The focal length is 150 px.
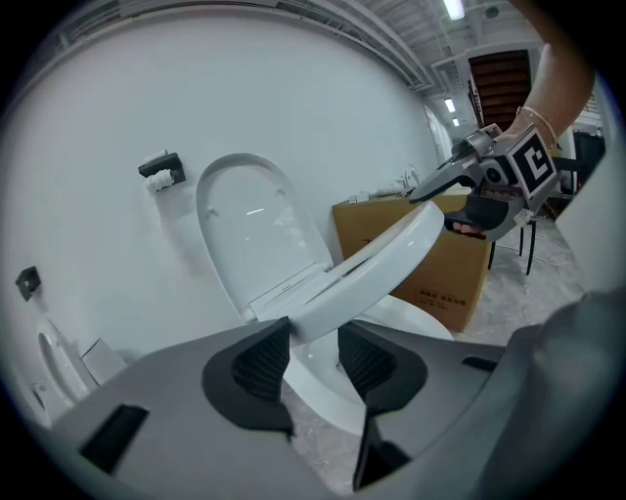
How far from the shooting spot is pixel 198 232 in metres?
0.556

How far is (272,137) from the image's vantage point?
65.4 cm

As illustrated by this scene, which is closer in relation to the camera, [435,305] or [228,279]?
[228,279]

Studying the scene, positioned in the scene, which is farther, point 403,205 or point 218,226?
point 403,205

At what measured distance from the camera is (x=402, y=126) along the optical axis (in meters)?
1.364

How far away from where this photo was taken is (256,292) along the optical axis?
46.5 centimetres

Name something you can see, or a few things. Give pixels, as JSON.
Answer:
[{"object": "seat", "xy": [381, 254]}]

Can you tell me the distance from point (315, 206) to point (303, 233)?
361 millimetres

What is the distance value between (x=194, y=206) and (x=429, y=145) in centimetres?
354.0

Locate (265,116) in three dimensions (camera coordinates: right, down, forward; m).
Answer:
(-0.251, -0.716, 0.609)

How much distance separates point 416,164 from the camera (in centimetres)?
161.6

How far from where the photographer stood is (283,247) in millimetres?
533

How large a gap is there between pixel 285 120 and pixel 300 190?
1.402ft

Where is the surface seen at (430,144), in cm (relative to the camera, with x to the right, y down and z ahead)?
(227.4, -205.2, 201.5)

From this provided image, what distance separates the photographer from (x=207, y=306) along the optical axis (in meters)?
0.611

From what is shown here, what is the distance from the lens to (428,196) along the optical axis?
0.550 ft

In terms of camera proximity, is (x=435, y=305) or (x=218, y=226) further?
(x=435, y=305)

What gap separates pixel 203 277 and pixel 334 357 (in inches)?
25.74
